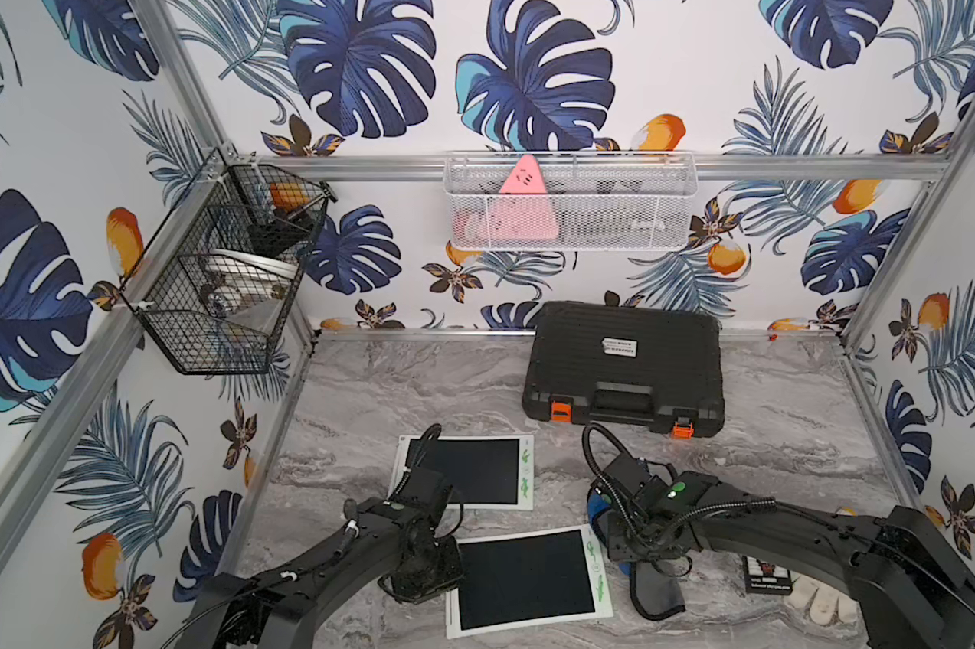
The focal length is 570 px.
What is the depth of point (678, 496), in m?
0.645
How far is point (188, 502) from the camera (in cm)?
87.9
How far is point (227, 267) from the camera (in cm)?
79.9
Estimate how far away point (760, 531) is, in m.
0.554
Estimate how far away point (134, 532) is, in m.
0.758
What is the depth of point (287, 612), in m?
0.446
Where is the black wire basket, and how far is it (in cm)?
(218, 290), 84.9 cm
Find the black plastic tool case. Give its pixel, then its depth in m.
(607, 363), 1.109 m
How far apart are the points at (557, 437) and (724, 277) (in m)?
0.480
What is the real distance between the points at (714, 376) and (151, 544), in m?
0.950
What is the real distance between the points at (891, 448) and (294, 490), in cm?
112.8
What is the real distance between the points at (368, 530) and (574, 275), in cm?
72.4
